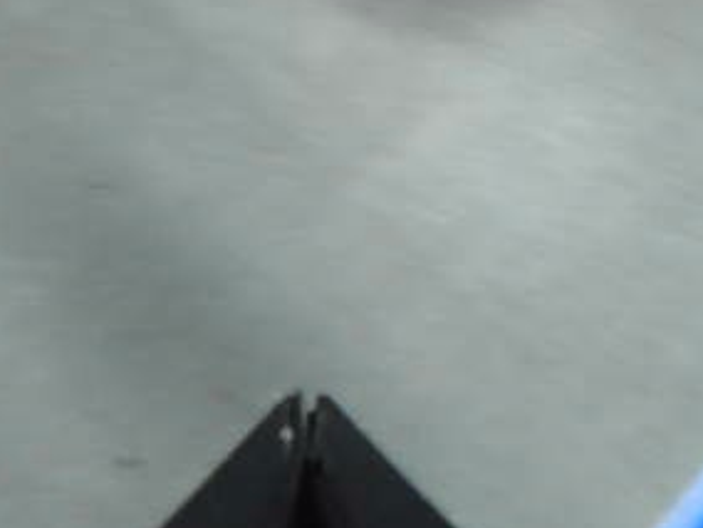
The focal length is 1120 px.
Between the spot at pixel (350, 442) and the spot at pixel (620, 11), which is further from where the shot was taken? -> the spot at pixel (620, 11)
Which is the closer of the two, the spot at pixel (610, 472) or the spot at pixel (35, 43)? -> the spot at pixel (610, 472)
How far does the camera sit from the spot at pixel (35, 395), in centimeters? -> 43.8cm
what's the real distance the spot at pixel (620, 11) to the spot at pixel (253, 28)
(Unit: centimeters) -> 16.3cm
